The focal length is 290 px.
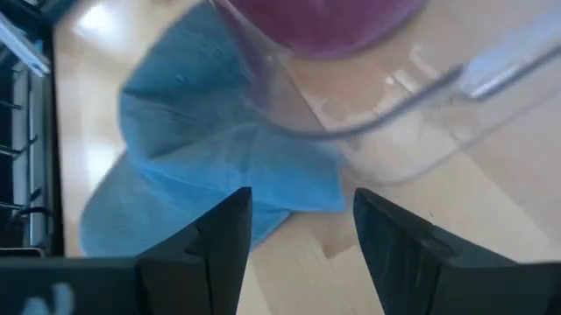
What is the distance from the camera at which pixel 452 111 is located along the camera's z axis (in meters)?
0.160

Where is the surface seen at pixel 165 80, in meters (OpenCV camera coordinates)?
(-0.083, -0.055, 0.206)

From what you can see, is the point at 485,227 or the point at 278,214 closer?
the point at 485,227

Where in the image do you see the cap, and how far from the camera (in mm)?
[202, 166], 182 mm

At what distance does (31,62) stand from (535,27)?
0.538 metres

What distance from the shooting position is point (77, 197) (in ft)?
1.014

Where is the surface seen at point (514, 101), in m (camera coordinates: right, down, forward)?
(0.123, -0.029, 0.147)

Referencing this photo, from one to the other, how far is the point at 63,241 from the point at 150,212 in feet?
0.490

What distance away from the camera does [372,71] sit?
0.625ft

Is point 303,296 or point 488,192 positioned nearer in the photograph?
point 488,192

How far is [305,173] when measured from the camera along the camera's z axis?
171 mm

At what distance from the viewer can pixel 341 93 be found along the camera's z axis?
0.644 feet

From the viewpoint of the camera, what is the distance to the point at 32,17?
0.458m

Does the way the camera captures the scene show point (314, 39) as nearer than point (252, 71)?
Yes

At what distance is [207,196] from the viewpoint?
19.4 cm

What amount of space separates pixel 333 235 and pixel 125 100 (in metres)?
0.168

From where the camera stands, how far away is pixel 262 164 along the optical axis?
0.579ft

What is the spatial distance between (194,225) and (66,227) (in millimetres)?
313
